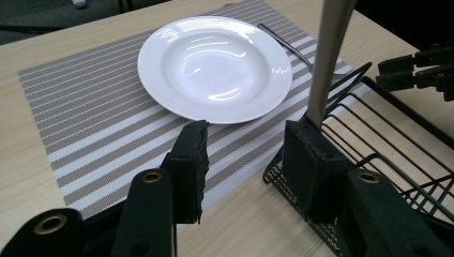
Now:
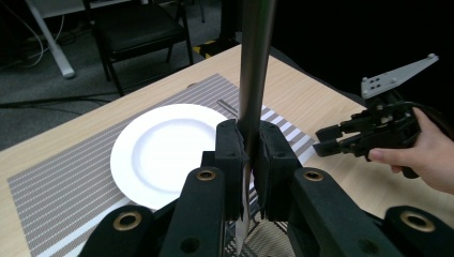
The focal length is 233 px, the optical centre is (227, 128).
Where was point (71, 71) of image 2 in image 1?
[82, 0]
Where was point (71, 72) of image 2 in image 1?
[82, 1]
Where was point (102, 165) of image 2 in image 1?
[128, 71]
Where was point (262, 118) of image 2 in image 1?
[309, 49]
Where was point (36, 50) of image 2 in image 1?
out of view
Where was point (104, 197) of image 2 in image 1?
[127, 104]
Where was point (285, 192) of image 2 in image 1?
on the gripper
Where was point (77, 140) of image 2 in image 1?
[97, 44]
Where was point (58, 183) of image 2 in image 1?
[75, 84]
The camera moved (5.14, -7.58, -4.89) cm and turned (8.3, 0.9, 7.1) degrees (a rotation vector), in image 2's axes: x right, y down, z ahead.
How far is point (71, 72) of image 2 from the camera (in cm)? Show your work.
In image 1: (82, 1)
Lens distortion: small
With the camera's turn undone = (82, 1) rotated by (-8.3, -0.9, -7.1) degrees = (74, 58)
Shift in y = 58 − 72 = -14 px
Pixels from centre = 58 − 128 = -70 px
Depth = (focal length × move down − pixels from centre × move ahead) ÷ shift = (233 × (-7.58) − (-70) × (-4.89)) ÷ (-14) = (-1766.14 − 342.3) ÷ (-14) = -2108.44 ÷ (-14) = 150.6 cm
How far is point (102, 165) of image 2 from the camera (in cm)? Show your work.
In image 1: (128, 71)
Lens distortion: small
With the camera's turn undone = (128, 71) rotated by (-8.3, -0.9, -7.1) degrees = (122, 118)
Shift in y = 118 − 165 = -47 px
Pixels from centre = 118 − 128 = -10 px
Depth = (focal length × move down − pixels from centre × move ahead) ÷ shift = (233 × (-7.58) − (-10) × (-4.89)) ÷ (-47) = (-1766.14 − 48.9) ÷ (-47) = -1815.04 ÷ (-47) = 38.6 cm
